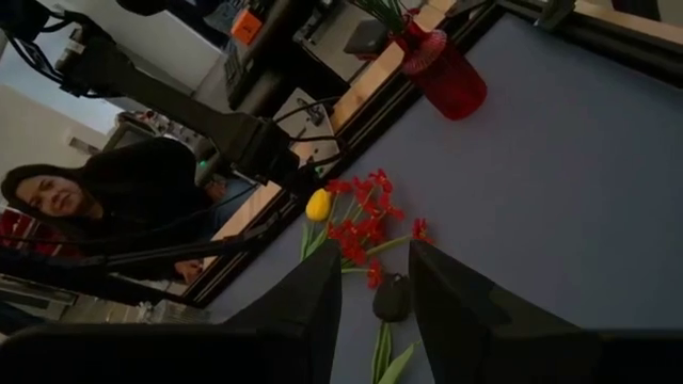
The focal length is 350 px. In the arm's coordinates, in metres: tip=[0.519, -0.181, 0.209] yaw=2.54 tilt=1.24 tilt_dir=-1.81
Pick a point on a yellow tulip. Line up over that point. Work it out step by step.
Yellow tulip: pixel (318, 207)
Going straight down, the gripper lands at: (595, 377)
Offset right in the image: about -0.234 m
Offset up in the image: about 0.252 m
Image right, in the arm's axes = (cos(yaw), sin(yaw)) = (cos(2.54), sin(2.54)) = (-0.824, 0.566)
Image up, in the arm's axes = (-sin(yaw), cos(yaw)) = (-0.566, -0.824)
Move = offset right * image right + offset up * image up = -0.234 * (-0.824, 0.566) + 0.252 * (-0.566, -0.824) = (0.050, -0.340) m
Goal = tip + move = (0.519, -0.181) + (0.050, -0.340) = (0.569, -0.521) m
Distance to move = sqrt(0.050^2 + (-0.340)^2) = 0.344 m
Lined up before moving (within 0.02 m)? 0.344 >= 0.02, so no
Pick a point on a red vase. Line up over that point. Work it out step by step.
Red vase: pixel (438, 68)
Going straight down, the gripper lands at: (595, 377)
Offset right in the image: about -0.001 m
Offset up in the image: about 0.273 m
Image right, in the arm's axes = (cos(yaw), sin(yaw)) = (cos(2.54), sin(2.54)) = (-0.824, 0.566)
Image up, in the arm's axes = (-sin(yaw), cos(yaw)) = (-0.566, -0.824)
Move = offset right * image right + offset up * image up = -0.001 * (-0.824, 0.566) + 0.273 * (-0.566, -0.824) = (-0.154, -0.226) m
Goal = tip + move = (0.519, -0.181) + (-0.154, -0.226) = (0.365, -0.407) m
Distance to move = sqrt((-0.154)^2 + (-0.226)^2) = 0.273 m
Lined up before moving (within 0.02 m)? 0.273 >= 0.02, so no
